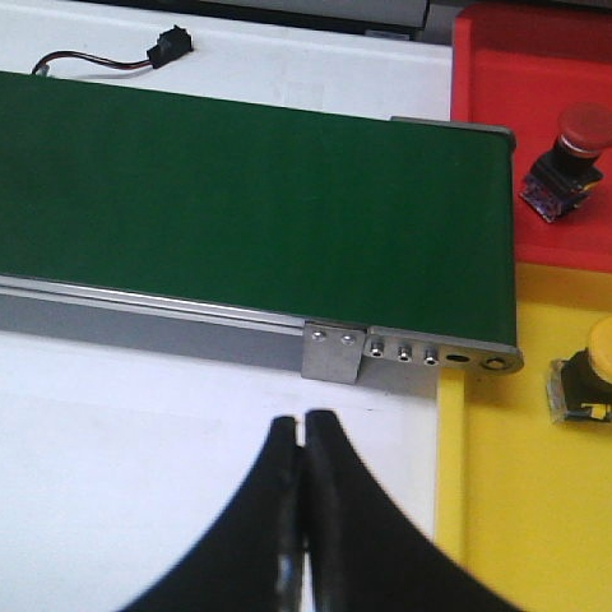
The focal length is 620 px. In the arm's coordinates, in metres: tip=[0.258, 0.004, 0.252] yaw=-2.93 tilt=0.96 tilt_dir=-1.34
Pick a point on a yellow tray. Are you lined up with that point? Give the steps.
Yellow tray: at (578, 517)
Going straight down, the gripper lands: below the picture
Gap right in the picture ~ 0.134 m
Gap up in the picture ~ 0.048 m
Picture right, in the arm's axes = (cos(yaw), sin(yaw)) = (cos(-2.93), sin(-2.93)) = (-0.978, -0.210)
Picture up, in the arm's axes = (-sin(yaw), cos(yaw)) = (0.210, -0.978)
Move = gap right * picture right + gap up * picture up = 0.134 * (-0.978, -0.210) + 0.048 * (0.210, -0.978) = (-0.121, -0.075) m
Target = tip + move = (0.258, 0.004) + (-0.121, -0.075) = (0.137, -0.071) m
Length of the move = sqrt((-0.121)**2 + (-0.075)**2) = 0.142 m
Lined up (within 0.02 m)? 0.142 >= 0.02, so no
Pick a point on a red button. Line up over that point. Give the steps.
Red button: at (589, 126)
Going straight down, the gripper lands: below the picture
Gap right in the picture ~ 0.174 m
Gap up in the picture ~ 0.257 m
Picture right, in the arm's axes = (cos(yaw), sin(yaw)) = (cos(-2.93), sin(-2.93)) = (-0.978, -0.210)
Picture up, in the arm's axes = (-sin(yaw), cos(yaw)) = (0.210, -0.978)
Move = gap right * picture right + gap up * picture up = 0.174 * (-0.978, -0.210) + 0.257 * (0.210, -0.978) = (-0.116, -0.288) m
Target = tip + move = (0.258, 0.004) + (-0.116, -0.288) = (0.142, -0.284) m
Length of the move = sqrt((-0.116)**2 + (-0.288)**2) = 0.310 m
Lined up to begin with (within 0.02 m)? 0.310 >= 0.02, so no
